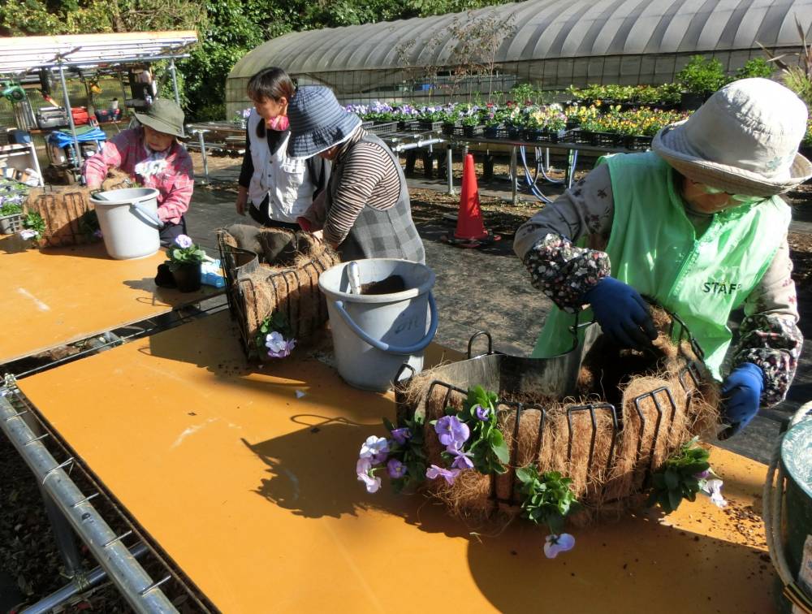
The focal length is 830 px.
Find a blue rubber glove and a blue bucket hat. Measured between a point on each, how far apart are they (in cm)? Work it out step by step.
Blue rubber glove: pixel (741, 397), depth ≈ 158.5 cm
Blue bucket hat: pixel (317, 122), depth ≈ 230.7 cm
Offset across the image ≈ 112.5 cm
Depth offset = 230.7 − 158.5 = 72.2 cm
Straight-line distance = √(offset across the image² + depth offset²) = √(112.5² + 72.2²) = 133.7 cm
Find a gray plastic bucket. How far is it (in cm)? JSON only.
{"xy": [380, 322], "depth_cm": 193.9}
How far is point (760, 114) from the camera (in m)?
1.504
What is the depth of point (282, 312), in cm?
217.5
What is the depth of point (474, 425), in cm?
149.9
